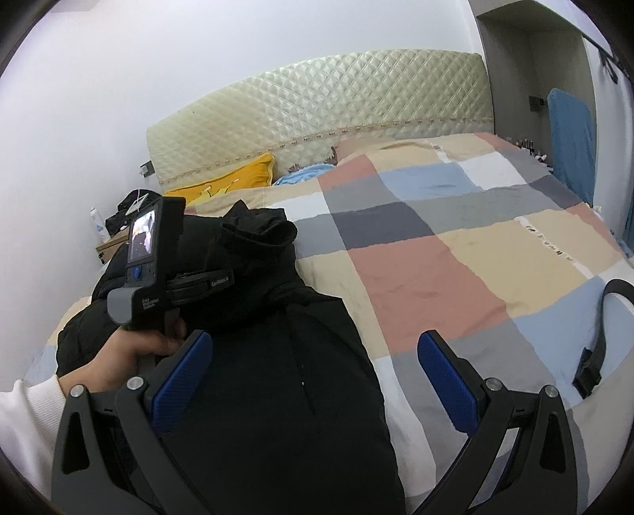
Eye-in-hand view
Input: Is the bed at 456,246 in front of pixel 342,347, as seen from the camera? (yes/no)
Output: no
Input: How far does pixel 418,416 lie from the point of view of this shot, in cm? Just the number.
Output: 18.8
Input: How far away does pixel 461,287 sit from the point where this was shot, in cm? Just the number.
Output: 31.2
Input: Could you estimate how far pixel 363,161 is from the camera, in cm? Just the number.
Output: 71.5
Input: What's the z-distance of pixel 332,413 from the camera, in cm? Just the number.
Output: 17.8
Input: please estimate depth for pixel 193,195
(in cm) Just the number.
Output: 91.3
